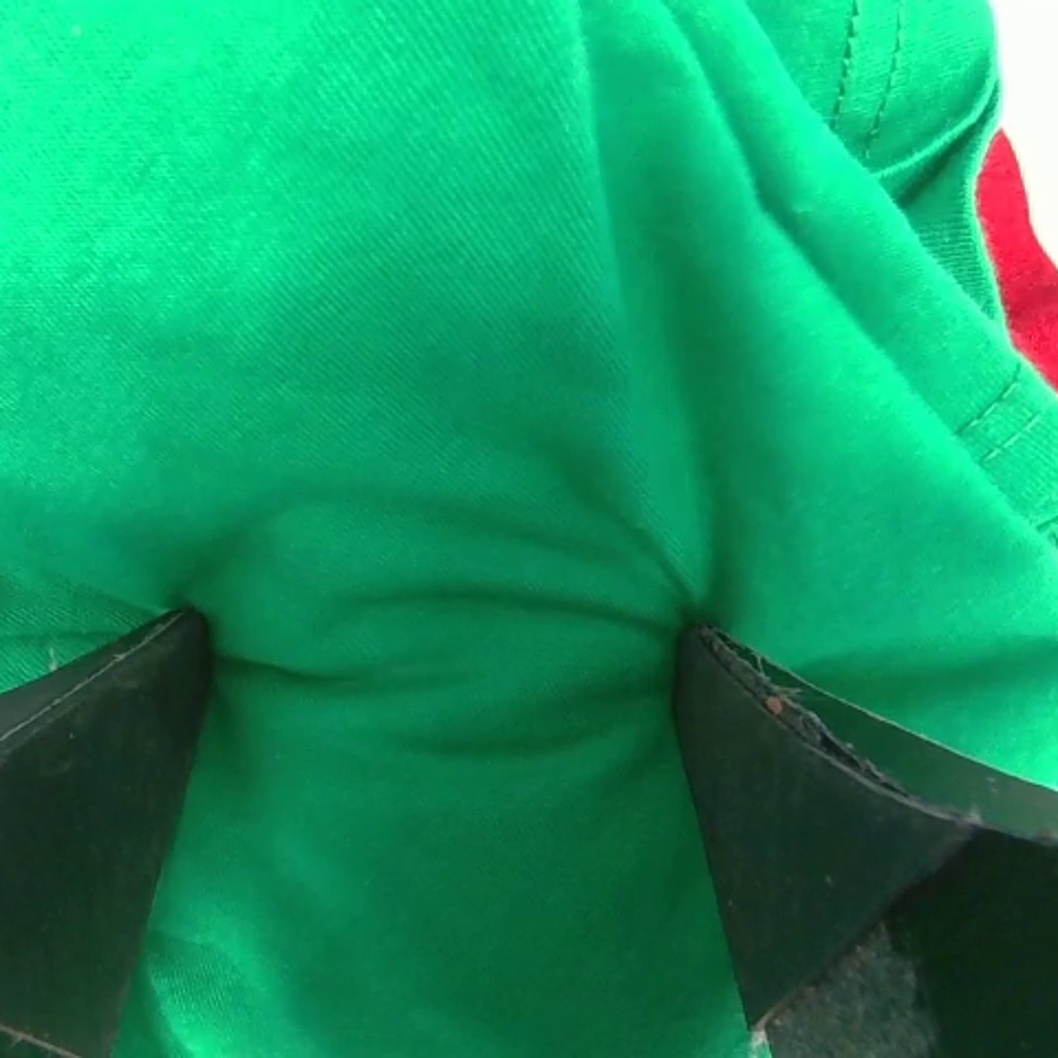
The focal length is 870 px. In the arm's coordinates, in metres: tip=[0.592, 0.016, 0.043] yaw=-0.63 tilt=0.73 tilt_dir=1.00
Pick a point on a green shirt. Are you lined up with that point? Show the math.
Green shirt: pixel (466, 347)
Going straight down, the gripper lands at: (440, 638)
Gap right in the picture: about 0.005 m
Gap up in the picture: about 0.049 m
Picture right, in the arm's axes = (cos(yaw), sin(yaw)) = (cos(-0.63), sin(-0.63)) = (0.808, -0.589)
Picture up, in the arm's axes = (-sin(yaw), cos(yaw)) = (0.589, 0.808)
Move = gap right * picture right + gap up * picture up = 0.005 * (0.808, -0.589) + 0.049 * (0.589, 0.808) = (0.033, 0.037) m
Goal = tip + move = (0.592, 0.016) + (0.033, 0.037) = (0.625, 0.053) m
Distance to move = sqrt(0.033^2 + 0.037^2) = 0.050 m
Lined up (within 0.02 m)? 0.050 >= 0.02, so no
